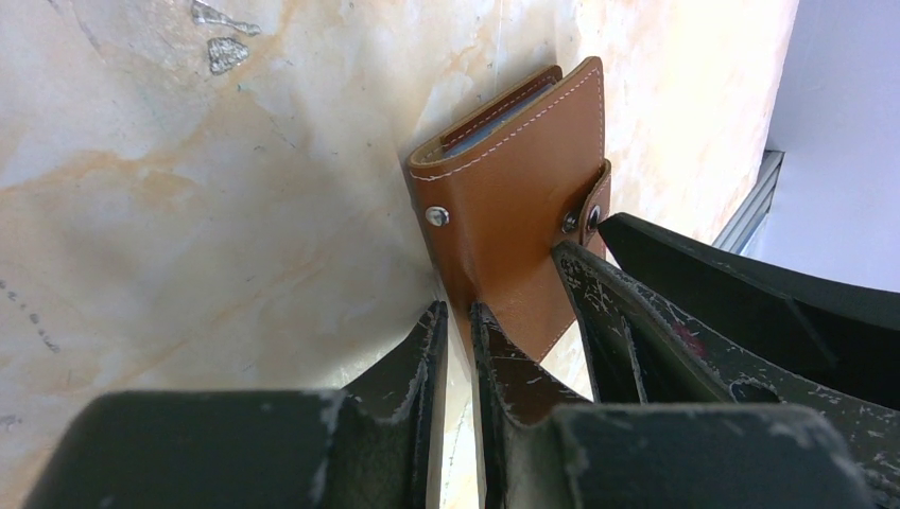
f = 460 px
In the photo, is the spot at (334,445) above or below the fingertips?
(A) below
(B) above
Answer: A
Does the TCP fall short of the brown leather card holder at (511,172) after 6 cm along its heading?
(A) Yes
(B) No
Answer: B
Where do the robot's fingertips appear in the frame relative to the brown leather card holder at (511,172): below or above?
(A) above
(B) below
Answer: B
